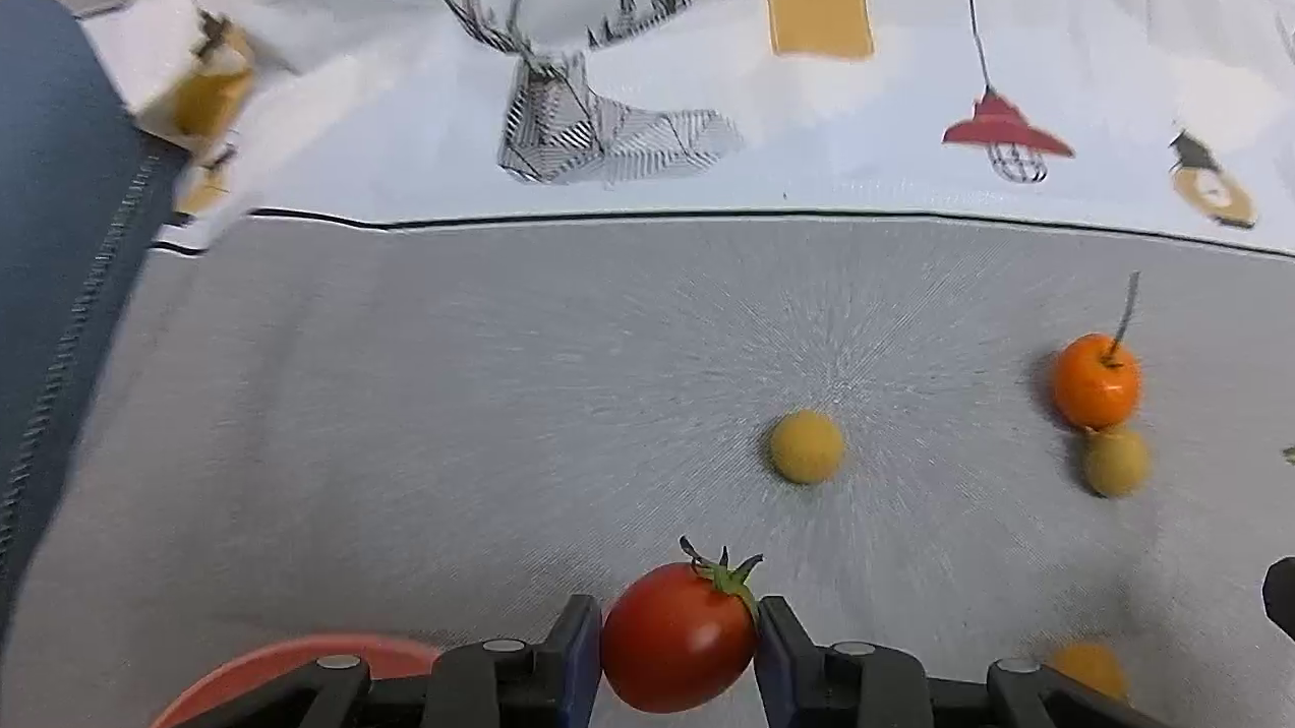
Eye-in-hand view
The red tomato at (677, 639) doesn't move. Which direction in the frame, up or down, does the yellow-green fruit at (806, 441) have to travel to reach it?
down
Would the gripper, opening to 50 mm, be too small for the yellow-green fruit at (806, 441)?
Nope
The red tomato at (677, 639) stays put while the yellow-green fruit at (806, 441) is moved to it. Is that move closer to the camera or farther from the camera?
closer
